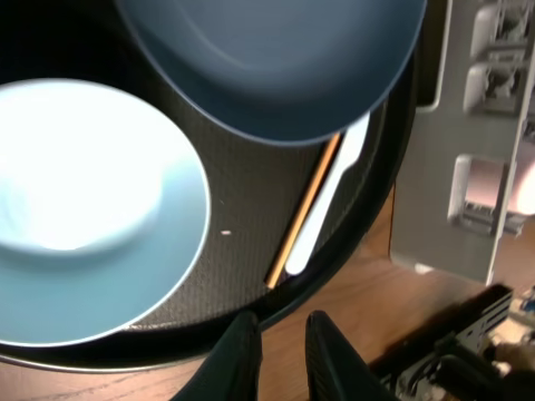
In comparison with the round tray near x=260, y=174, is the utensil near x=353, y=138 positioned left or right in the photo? right
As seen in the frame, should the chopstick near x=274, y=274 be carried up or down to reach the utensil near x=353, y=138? up
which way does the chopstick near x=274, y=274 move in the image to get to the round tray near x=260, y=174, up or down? up
